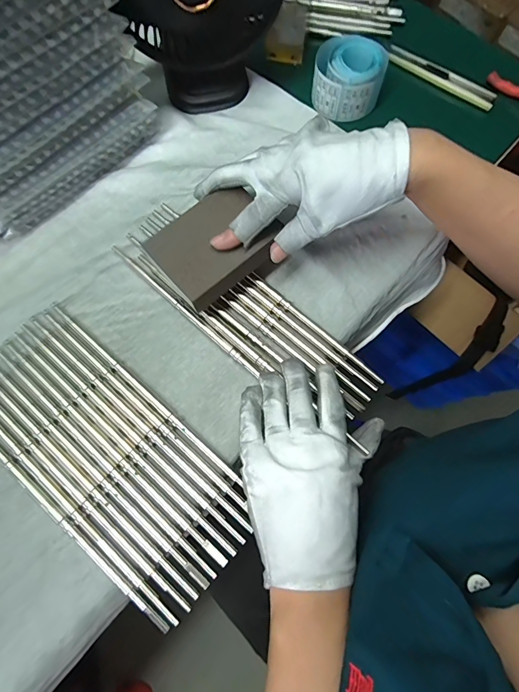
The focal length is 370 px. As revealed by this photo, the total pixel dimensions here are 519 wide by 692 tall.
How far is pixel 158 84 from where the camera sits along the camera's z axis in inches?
15.72

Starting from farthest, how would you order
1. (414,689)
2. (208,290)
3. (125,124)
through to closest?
(125,124) → (208,290) → (414,689)

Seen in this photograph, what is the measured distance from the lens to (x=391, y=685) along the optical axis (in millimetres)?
182

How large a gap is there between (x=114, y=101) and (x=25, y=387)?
0.859 feet

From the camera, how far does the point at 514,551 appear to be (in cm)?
18.6

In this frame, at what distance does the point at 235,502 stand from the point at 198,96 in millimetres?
394

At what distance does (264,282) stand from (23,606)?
1.032 ft

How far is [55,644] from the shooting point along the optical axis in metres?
0.27

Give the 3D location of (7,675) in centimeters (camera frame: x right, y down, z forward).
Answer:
(-17.9, 23.5, 26.2)

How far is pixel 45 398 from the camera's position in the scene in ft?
1.01

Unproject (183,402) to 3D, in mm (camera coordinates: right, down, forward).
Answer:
(-64, 48, 310)

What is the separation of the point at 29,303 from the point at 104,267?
0.244ft

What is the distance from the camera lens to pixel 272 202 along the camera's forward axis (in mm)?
263

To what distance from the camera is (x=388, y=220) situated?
347mm

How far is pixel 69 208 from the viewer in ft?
1.21

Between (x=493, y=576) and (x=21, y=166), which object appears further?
(x=21, y=166)

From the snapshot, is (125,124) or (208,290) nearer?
(208,290)

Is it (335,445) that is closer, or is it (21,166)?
(335,445)

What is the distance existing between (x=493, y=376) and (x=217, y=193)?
23.47 inches

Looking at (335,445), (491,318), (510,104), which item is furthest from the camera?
(491,318)

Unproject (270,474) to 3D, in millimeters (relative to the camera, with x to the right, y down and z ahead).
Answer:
(7, 85, 245)

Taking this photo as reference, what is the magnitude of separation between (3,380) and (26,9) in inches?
10.44

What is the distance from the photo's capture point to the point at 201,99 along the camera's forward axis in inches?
15.02
